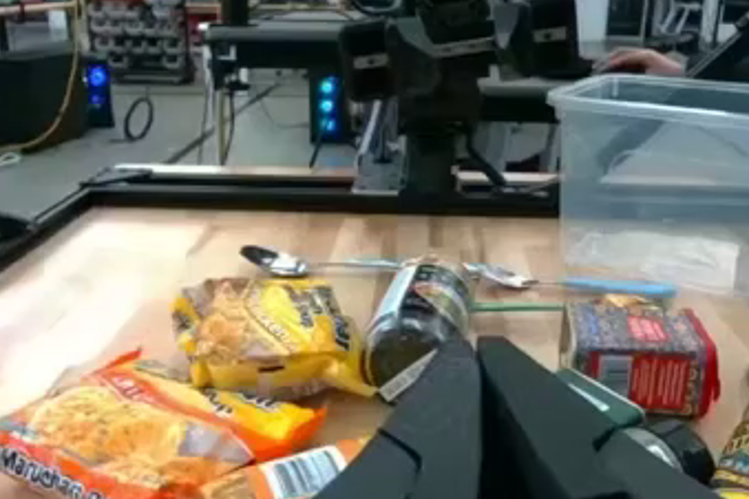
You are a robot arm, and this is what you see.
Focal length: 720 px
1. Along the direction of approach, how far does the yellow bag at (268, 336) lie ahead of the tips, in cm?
approx. 27.1 cm
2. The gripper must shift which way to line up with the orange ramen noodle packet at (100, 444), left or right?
left
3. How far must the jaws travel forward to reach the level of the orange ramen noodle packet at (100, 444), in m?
approx. 0.180 m
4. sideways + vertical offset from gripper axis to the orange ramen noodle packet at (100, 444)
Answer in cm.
left: 15.1 cm, down: 14.5 cm
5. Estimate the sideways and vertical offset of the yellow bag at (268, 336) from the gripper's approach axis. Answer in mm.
left: 89 mm, down: 135 mm
